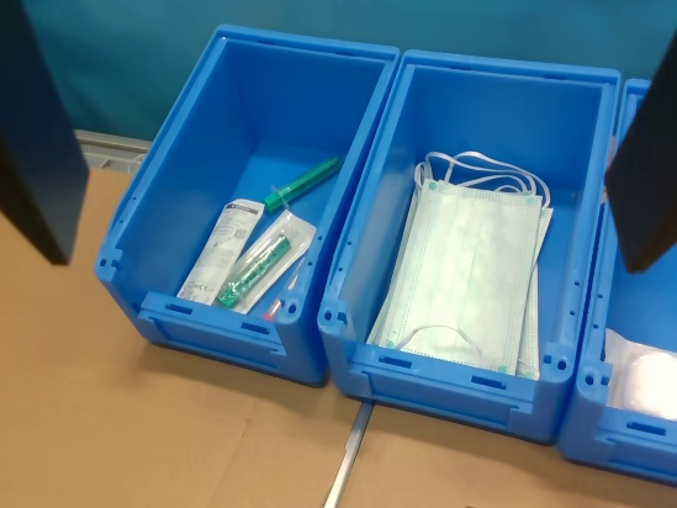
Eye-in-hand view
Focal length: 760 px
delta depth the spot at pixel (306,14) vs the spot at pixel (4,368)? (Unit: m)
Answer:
About 0.130 m.
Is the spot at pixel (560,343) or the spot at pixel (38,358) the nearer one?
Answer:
The spot at pixel (560,343).
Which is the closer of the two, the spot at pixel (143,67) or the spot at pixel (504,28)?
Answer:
The spot at pixel (504,28).
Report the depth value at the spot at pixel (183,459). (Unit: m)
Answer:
About 0.521 m.
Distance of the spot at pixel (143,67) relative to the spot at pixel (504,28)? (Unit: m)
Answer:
About 0.381 m.
